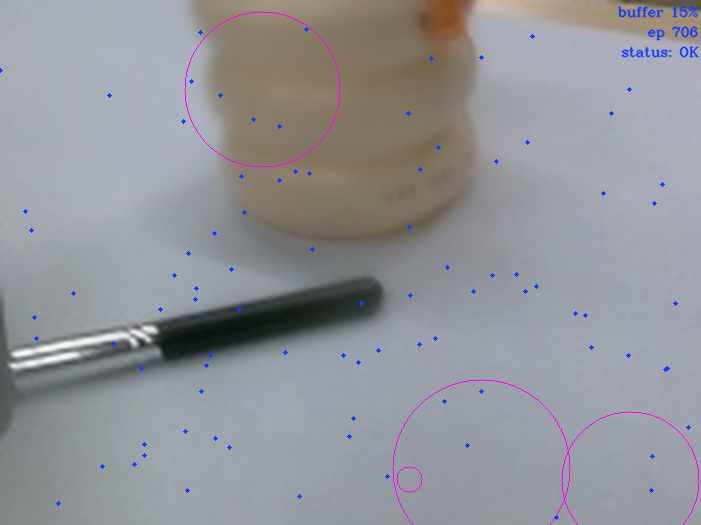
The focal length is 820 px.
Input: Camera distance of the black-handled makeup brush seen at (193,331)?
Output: 26.0 cm.
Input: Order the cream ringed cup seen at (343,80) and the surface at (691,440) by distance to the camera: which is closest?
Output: The surface at (691,440).
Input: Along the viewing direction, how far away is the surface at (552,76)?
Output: 41.0 cm.
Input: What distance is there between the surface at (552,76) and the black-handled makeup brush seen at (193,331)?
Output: 24.3 cm.
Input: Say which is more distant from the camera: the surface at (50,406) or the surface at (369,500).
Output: The surface at (50,406).
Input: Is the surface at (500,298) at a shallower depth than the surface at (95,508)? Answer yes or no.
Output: No.
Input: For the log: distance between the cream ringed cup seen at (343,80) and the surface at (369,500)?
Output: 13.4 cm.
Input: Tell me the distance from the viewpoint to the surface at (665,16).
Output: 51.6 cm.
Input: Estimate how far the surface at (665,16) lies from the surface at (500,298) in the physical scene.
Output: 32.9 cm.
